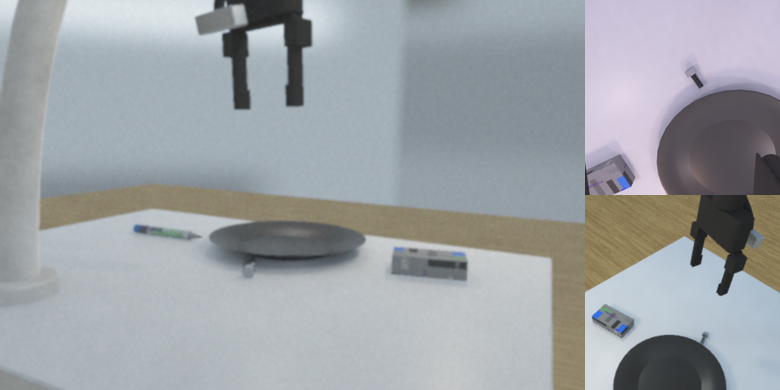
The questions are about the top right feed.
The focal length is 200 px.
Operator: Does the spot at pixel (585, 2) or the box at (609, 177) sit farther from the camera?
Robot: Comparing the box at (609, 177) and the spot at pixel (585, 2), the more distant object is the box at (609, 177).
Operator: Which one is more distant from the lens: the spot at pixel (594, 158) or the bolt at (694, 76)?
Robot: Comparing how far the spot at pixel (594, 158) and the bolt at (694, 76) are from the camera, the farther is the spot at pixel (594, 158).
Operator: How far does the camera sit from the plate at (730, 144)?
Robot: The estimated depth of the plate at (730, 144) from the camera is 330 mm.
